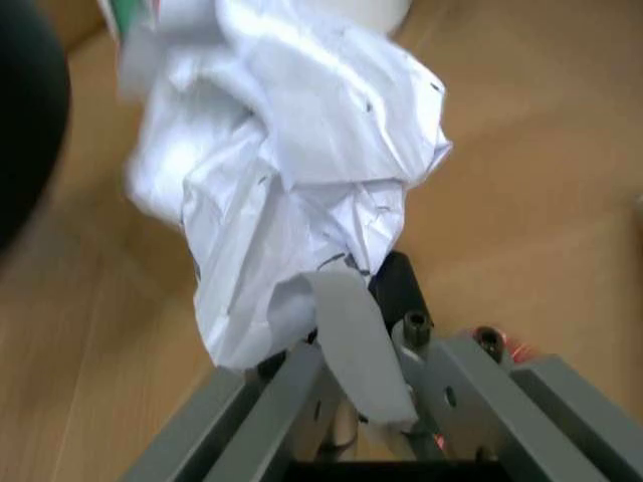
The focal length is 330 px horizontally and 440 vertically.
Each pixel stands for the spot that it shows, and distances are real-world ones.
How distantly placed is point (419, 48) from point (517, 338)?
0.411 meters

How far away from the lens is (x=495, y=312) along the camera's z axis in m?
0.299

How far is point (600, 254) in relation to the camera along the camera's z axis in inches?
12.18

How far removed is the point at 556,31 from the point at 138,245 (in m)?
0.668

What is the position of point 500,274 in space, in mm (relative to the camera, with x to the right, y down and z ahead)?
(180, 23, 318)

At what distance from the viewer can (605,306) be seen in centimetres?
28.4

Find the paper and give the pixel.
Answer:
(292, 191)

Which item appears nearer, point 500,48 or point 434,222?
point 434,222

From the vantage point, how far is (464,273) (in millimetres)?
326

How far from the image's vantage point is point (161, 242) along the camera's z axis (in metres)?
0.425

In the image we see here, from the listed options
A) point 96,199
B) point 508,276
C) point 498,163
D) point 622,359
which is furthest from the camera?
point 96,199

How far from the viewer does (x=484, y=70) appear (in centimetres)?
49.1

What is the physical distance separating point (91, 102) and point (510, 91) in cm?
77.7

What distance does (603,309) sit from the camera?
0.283m

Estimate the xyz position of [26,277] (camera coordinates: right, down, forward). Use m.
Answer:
(-0.393, 0.035, 0.437)

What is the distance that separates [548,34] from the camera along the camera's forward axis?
50.8 cm

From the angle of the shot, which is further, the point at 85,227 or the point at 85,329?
the point at 85,227
